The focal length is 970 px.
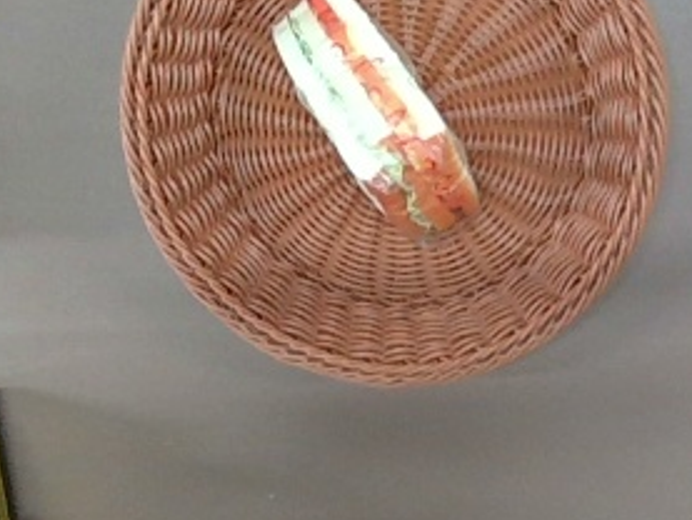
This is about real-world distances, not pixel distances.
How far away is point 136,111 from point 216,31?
6.6cm

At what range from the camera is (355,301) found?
59.0 centimetres

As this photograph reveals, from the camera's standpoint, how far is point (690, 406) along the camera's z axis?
22.94 inches

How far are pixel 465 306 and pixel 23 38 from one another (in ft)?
1.00

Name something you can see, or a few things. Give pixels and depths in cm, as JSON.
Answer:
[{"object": "wicker basket", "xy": [538, 71], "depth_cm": 54.6}]

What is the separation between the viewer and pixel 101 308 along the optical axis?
2.090 ft

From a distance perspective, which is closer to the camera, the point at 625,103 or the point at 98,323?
the point at 625,103

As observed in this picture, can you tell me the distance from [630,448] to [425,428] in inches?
5.19

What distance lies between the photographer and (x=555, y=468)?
1.990ft

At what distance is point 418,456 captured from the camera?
0.62m

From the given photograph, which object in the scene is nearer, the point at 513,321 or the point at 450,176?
the point at 450,176

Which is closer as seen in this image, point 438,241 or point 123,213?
point 438,241

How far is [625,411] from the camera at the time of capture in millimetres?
591

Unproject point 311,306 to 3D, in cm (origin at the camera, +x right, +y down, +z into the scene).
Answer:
(-1.9, 2.8, 58.3)

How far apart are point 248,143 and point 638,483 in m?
0.32

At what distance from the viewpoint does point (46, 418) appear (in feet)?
2.17

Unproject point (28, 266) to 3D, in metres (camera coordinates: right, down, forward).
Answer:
(-0.194, 0.005, 0.640)

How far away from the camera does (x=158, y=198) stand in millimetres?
555
